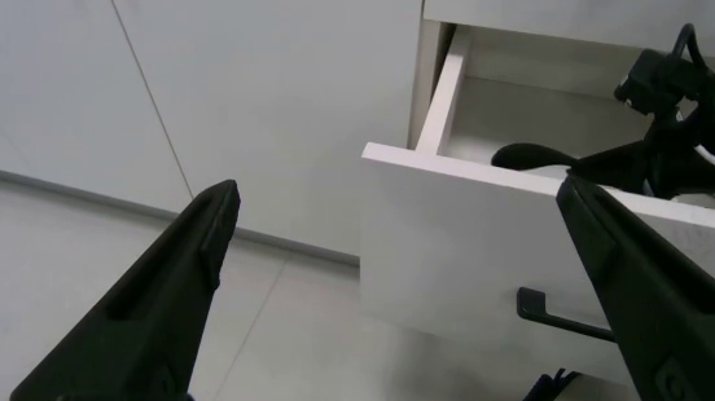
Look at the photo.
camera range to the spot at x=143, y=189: 76.5 cm
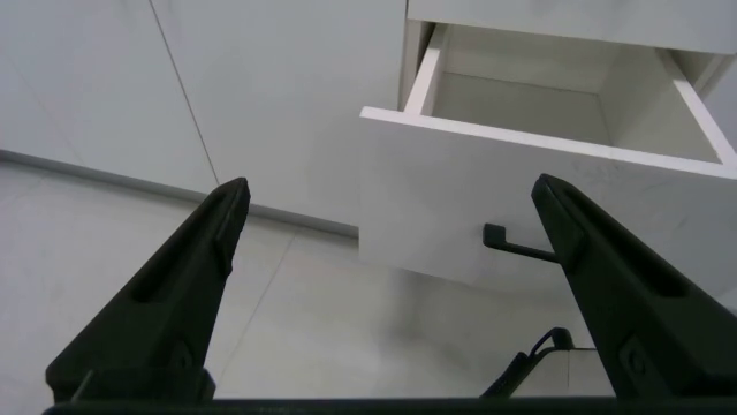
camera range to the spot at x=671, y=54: 50.6 cm
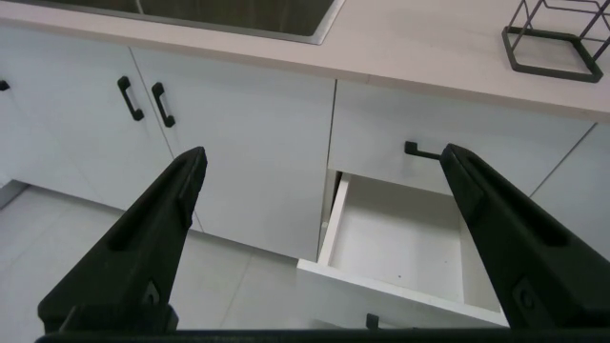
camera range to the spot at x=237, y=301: 96.5 cm
